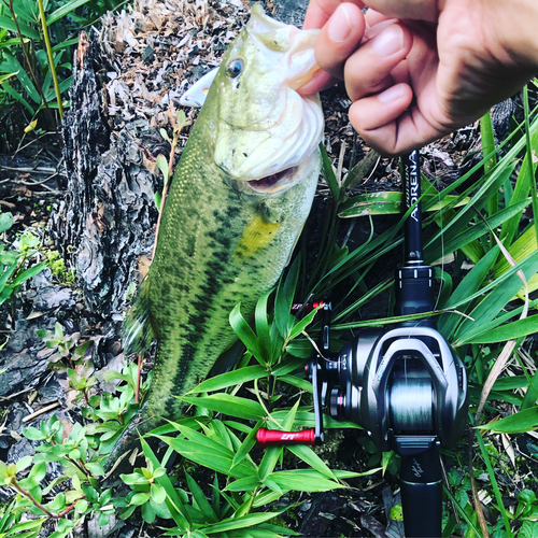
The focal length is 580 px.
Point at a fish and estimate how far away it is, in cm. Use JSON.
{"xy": [228, 211], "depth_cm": 31.5}
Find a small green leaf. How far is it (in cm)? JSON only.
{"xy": [229, 406], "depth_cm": 32.6}
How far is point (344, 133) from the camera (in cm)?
36.9
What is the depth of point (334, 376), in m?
0.329
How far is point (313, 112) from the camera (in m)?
0.292
